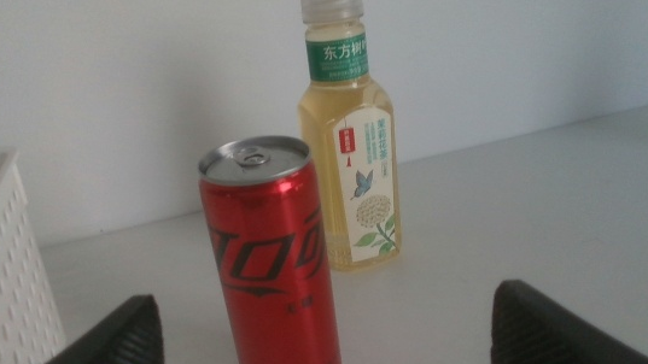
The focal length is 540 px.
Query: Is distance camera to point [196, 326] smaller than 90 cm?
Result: yes
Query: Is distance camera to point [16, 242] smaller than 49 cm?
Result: yes
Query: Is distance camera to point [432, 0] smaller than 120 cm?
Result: yes
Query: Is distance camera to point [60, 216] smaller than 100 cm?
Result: yes
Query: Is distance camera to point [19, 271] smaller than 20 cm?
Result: no
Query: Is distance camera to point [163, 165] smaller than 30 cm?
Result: no
